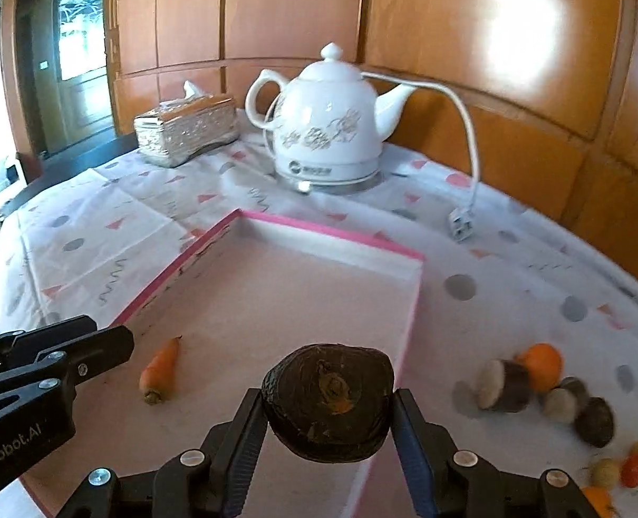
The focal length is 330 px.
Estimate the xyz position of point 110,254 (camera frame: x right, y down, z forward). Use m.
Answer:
(-0.229, -0.014, 0.307)

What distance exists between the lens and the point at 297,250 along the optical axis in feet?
0.997

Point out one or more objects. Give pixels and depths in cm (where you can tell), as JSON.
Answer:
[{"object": "small tomato", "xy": [635, 469]}, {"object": "dark brown round fruit", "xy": [327, 408], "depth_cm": 9.7}]

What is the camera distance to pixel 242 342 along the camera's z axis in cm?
21.8

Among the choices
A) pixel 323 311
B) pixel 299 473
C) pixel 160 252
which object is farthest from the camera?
pixel 160 252

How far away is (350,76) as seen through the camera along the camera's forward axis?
1.179ft

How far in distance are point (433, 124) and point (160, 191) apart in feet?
1.350

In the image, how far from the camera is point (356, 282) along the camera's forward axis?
0.896 feet

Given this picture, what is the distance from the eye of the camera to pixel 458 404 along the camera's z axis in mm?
185

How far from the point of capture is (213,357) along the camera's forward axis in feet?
0.679

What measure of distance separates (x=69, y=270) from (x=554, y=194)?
0.617m

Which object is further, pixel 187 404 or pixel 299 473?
pixel 187 404

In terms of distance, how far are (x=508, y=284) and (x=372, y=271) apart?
0.451 ft

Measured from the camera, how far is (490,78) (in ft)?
1.155

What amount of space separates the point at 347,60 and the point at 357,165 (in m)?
0.235

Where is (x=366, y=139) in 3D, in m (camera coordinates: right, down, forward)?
(0.057, -0.150, 0.383)

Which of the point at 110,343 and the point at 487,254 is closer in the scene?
the point at 110,343

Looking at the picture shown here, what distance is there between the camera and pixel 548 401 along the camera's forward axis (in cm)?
17.8
